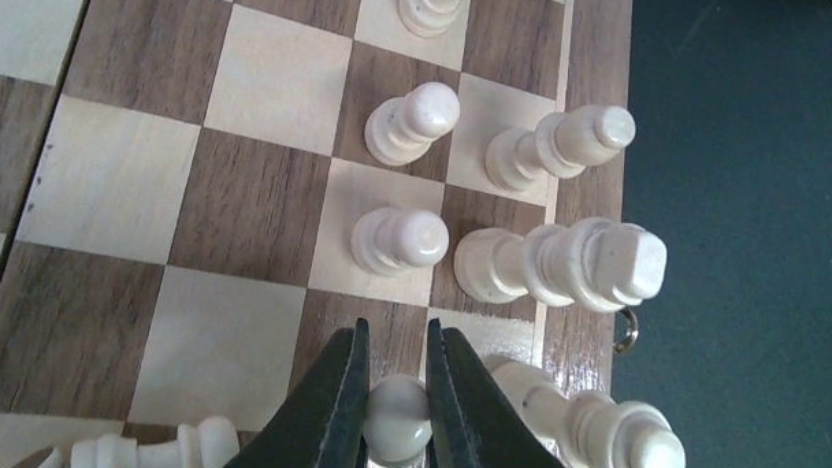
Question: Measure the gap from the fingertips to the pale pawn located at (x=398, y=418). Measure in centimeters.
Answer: 1.1

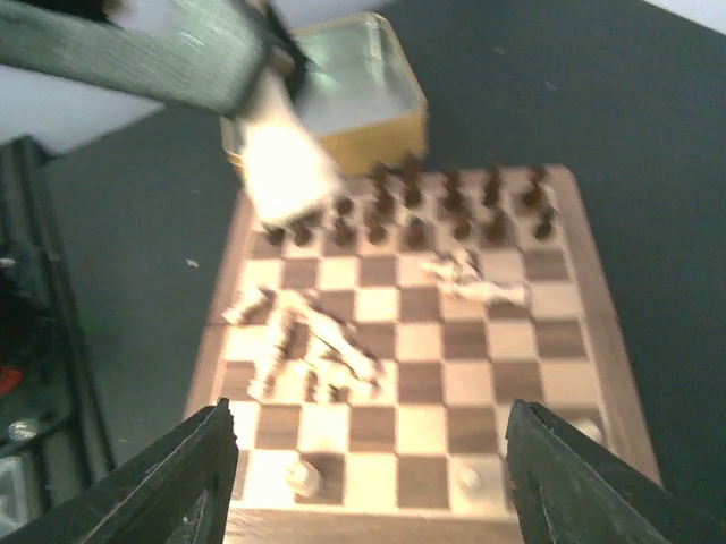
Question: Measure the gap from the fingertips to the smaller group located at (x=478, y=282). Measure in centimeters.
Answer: 22.5

